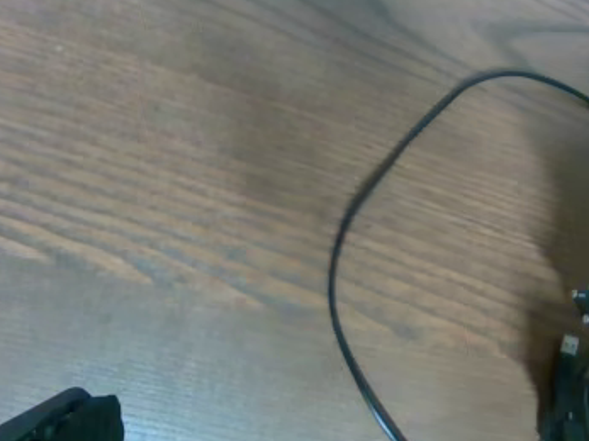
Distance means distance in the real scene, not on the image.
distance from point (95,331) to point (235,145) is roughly 14.7 cm
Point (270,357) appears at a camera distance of 36.0 cm.
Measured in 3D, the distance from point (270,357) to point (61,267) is 14.0 cm.
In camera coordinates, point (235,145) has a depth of 38.2 cm.
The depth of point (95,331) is 35.0 cm.
